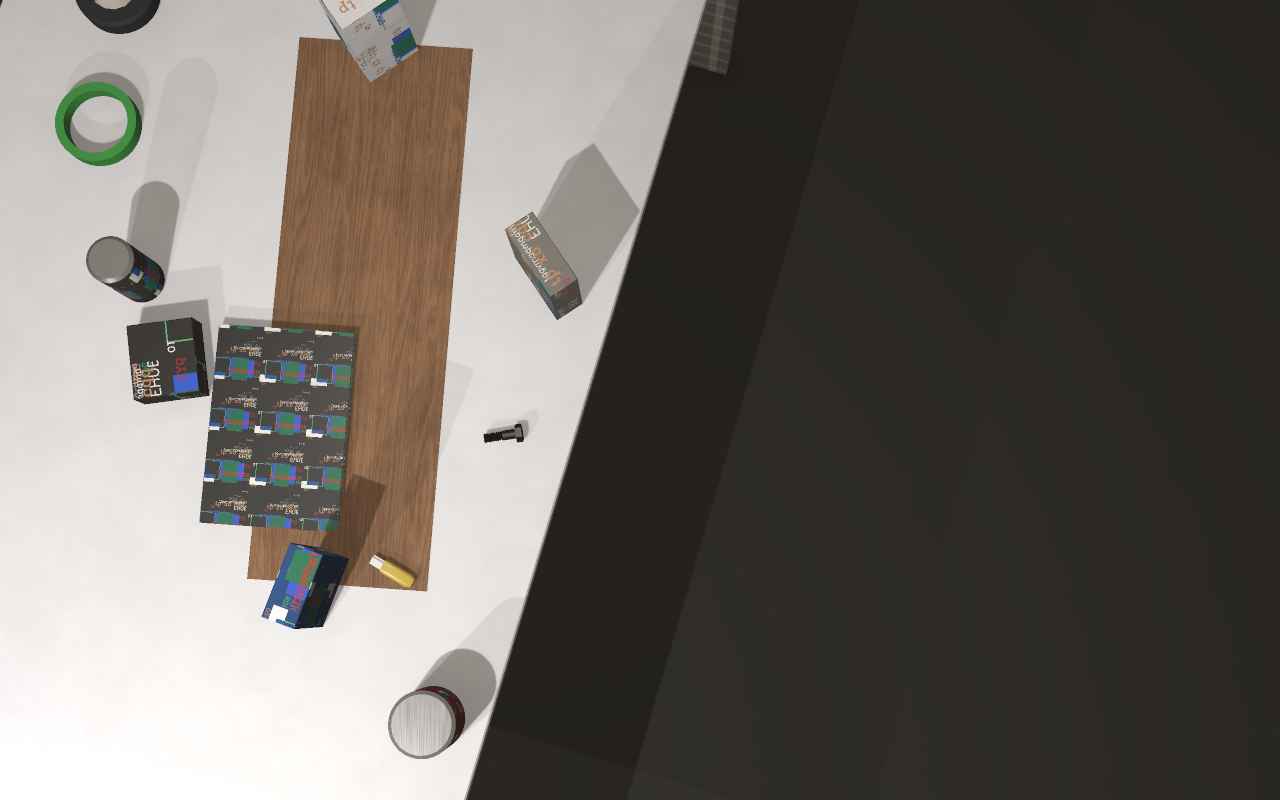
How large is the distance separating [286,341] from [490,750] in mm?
1111

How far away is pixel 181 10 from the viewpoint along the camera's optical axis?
207.8 cm

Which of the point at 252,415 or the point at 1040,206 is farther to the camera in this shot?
the point at 1040,206

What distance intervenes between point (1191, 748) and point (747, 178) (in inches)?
48.40

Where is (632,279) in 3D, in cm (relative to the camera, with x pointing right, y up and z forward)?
(-1.3, 21.0, 298.6)

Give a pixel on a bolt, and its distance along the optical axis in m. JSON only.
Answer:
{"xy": [506, 434], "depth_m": 2.002}

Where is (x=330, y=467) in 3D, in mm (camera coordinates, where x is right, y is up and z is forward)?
(-360, -78, 1995)

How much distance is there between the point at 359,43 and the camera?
193.9 cm

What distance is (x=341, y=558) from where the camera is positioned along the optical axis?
1.950 meters

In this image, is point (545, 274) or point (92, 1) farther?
point (92, 1)

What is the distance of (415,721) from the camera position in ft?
6.134

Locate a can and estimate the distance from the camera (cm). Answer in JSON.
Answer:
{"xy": [426, 722], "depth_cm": 187.0}

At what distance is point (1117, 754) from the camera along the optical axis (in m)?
2.890

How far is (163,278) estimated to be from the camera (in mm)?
2029

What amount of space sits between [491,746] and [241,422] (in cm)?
107.3

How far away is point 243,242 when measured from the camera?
204.4 centimetres

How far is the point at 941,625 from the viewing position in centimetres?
291.5

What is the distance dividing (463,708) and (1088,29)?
1.774 metres

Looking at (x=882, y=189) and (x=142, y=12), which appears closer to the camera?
(x=142, y=12)
